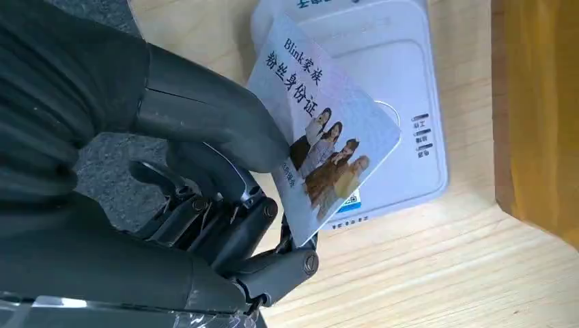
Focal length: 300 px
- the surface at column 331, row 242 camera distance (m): 0.219
